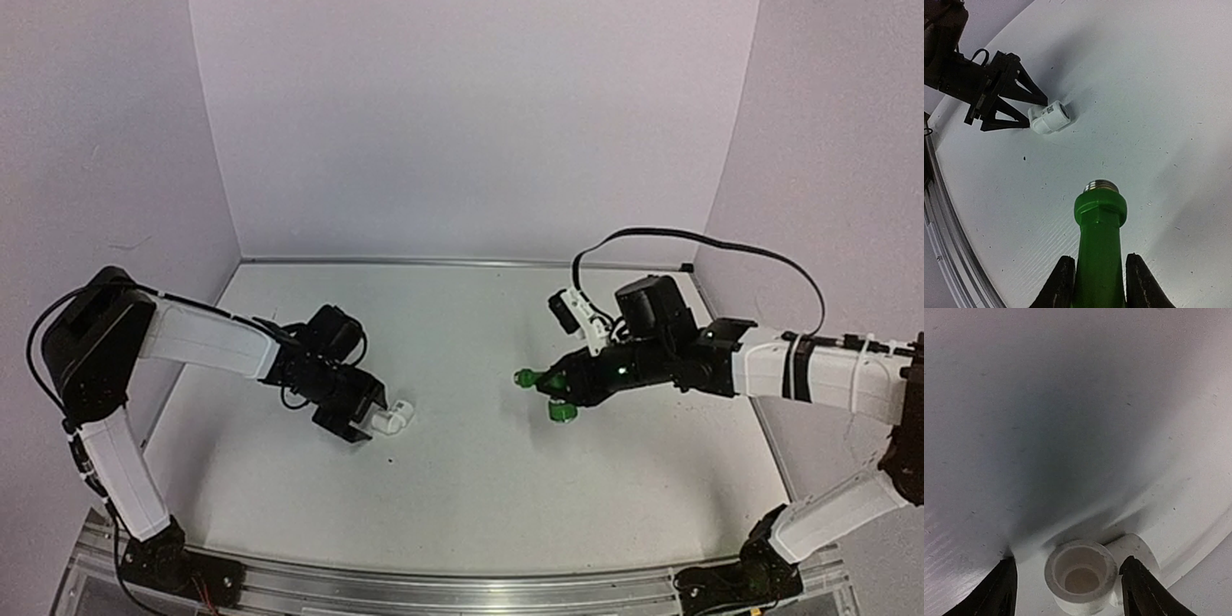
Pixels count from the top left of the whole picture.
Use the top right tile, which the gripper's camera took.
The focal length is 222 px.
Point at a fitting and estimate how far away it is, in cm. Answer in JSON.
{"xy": [1049, 118], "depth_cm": 29.8}
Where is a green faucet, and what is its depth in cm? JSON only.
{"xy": [1100, 224], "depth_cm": 9.6}
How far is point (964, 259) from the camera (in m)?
0.297
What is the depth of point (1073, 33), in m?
0.409
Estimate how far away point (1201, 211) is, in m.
0.220
